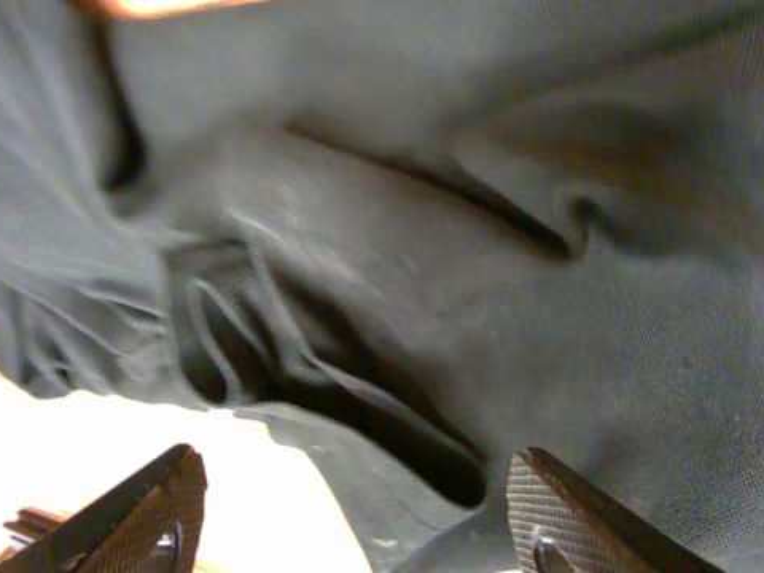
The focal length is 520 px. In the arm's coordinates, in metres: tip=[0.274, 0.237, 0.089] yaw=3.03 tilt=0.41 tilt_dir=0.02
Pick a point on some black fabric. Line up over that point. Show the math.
Black fabric: pixel (446, 229)
Going straight down, the gripper lands at: (443, 313)
Gap right in the image: about -0.001 m
Gap up in the image: about 0.027 m
Image right, in the arm's axes = (cos(yaw), sin(yaw)) = (cos(3.03), sin(3.03)) = (-0.994, 0.111)
Image up, in the arm's axes = (-sin(yaw), cos(yaw)) = (-0.111, -0.994)
Move = gap right * image right + gap up * image up = -0.001 * (-0.994, 0.111) + 0.027 * (-0.111, -0.994) = (-0.002, -0.027) m
New position = tip + move = (0.274, 0.237) + (-0.002, -0.027) = (0.272, 0.210) m
Distance to move = sqrt((-0.002)^2 + (-0.027)^2) = 0.027 m
Already lined up (within 0.02 m)? 0.027 >= 0.02, so no
